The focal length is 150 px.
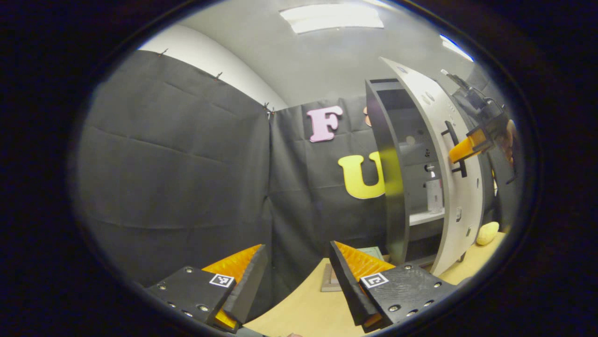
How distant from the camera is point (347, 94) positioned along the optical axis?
2391 millimetres

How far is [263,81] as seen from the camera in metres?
2.01

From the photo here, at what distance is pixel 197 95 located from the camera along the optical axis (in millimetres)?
655

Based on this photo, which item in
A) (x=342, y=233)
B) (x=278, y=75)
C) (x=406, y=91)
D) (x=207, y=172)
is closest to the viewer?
(x=406, y=91)

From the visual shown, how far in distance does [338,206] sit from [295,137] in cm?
69.4

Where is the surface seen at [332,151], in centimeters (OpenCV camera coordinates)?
(25.4, -15.3, 106.0)

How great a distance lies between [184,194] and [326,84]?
8.703 ft

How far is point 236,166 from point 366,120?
1.04m

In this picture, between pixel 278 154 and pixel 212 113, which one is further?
pixel 278 154

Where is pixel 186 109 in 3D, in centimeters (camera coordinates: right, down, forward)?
(-61.6, -38.4, 59.3)

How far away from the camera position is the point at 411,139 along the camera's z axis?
2.185 ft

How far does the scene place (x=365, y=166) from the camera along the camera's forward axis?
0.95 metres

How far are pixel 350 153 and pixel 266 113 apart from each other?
922mm

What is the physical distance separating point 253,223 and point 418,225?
1.01 m

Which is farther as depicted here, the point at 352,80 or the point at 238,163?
the point at 352,80

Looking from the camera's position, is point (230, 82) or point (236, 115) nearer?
point (236, 115)

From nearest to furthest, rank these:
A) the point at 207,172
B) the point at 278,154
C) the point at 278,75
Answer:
the point at 207,172
the point at 278,154
the point at 278,75

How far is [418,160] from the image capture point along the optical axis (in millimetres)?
632

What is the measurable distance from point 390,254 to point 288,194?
0.80 m

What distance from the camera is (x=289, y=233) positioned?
3.351 feet

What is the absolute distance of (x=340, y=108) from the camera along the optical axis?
3.752 feet

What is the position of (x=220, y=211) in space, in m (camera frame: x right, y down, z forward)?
(-0.427, 0.259, 0.719)

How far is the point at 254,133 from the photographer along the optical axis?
1.12 m
